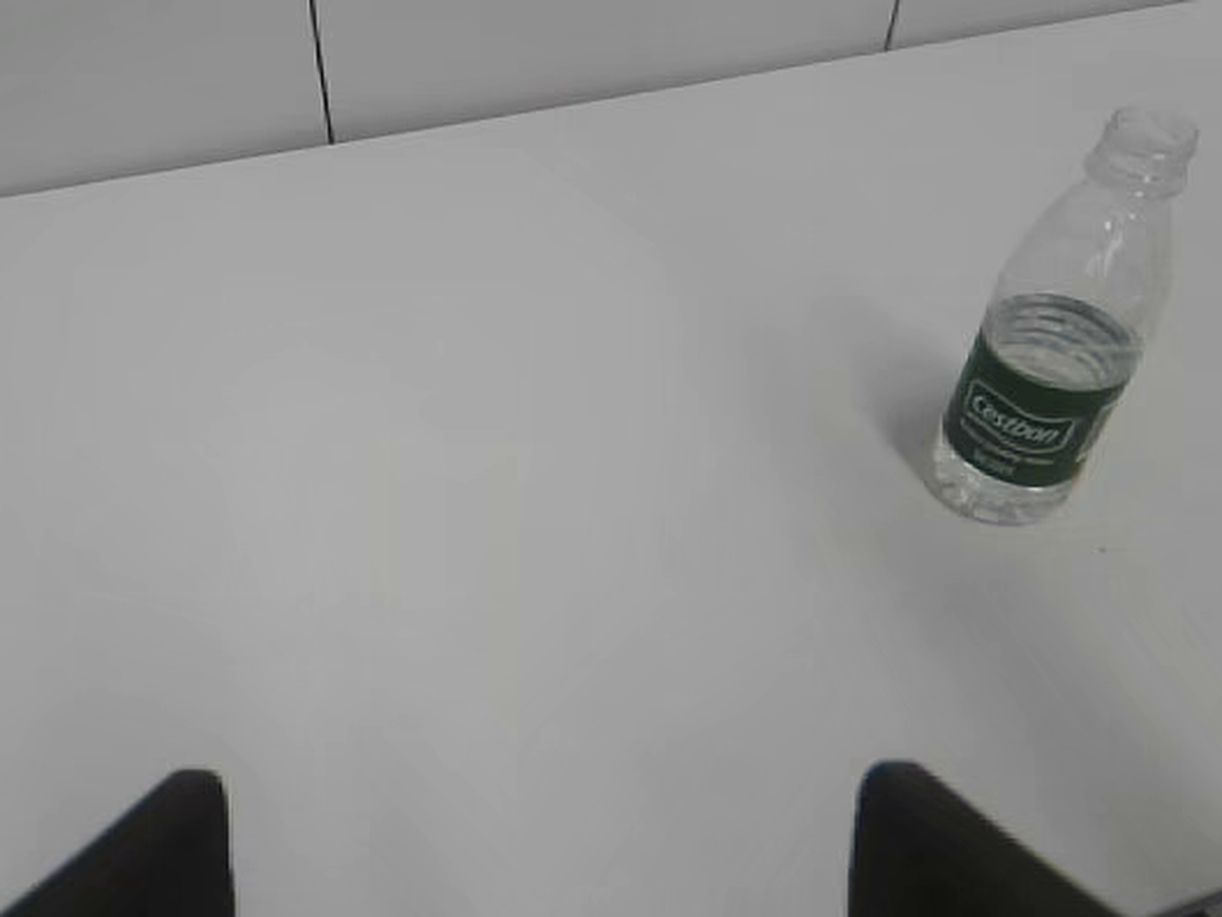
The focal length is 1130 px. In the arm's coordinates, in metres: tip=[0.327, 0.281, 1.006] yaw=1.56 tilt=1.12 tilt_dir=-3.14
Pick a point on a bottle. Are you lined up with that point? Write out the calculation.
Bottle: pixel (1084, 282)
Going straight down, the gripper lands: below the picture
Offset right in the picture ≈ 0.193 m
Offset up in the picture ≈ 0.282 m
Picture right, in the arm's axes = (cos(yaw), sin(yaw)) = (cos(1.56), sin(1.56)) = (0.011, 1.000)
Picture up, in the arm's axes = (-sin(yaw), cos(yaw)) = (-1.000, 0.011)
Move = offset right * picture right + offset up * picture up = 0.193 * (0.011, 1.000) + 0.282 * (-1.000, 0.011) = (-0.280, 0.196) m
Target = tip + move = (0.327, 0.281) + (-0.280, 0.196) = (0.047, 0.477) m
Distance to move = sqrt((-0.280)^2 + 0.196^2) = 0.342 m
Lined up (within 0.02 m)? 0.342 >= 0.02, so no
